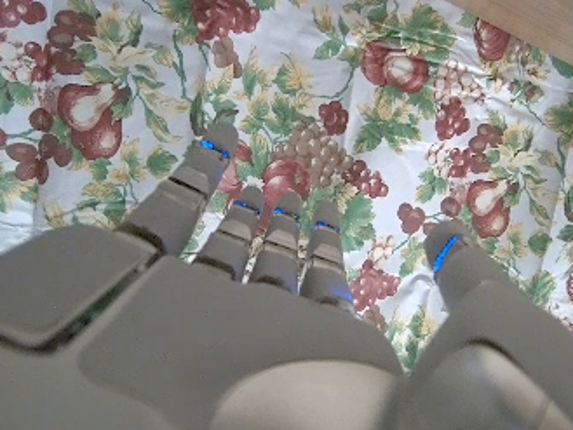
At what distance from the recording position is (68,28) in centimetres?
48.3

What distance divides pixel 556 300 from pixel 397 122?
398mm

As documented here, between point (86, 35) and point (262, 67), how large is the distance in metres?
0.210

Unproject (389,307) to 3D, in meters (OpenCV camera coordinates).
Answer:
(0.164, 0.132, 0.598)

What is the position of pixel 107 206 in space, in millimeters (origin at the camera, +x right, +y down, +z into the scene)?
(-222, -12, 519)

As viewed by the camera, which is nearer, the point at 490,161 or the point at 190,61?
the point at 190,61

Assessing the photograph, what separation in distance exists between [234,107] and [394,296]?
0.355 metres

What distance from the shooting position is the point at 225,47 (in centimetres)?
48.3

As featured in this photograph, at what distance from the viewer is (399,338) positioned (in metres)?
0.615

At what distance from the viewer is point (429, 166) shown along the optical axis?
0.537 metres

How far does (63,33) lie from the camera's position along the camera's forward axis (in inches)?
19.08

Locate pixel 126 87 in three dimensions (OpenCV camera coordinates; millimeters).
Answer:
(-193, -146, 493)

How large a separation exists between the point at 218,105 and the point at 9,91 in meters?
0.233

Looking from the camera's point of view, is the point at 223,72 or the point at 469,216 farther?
the point at 469,216

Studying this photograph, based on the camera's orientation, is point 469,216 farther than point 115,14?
Yes

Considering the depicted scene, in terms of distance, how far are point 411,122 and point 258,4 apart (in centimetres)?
24.7

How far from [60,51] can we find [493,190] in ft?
2.014

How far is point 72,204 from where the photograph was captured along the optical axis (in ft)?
1.711

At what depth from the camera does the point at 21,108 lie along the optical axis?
49.1 centimetres

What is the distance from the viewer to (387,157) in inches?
20.22

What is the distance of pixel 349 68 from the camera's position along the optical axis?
0.498 meters
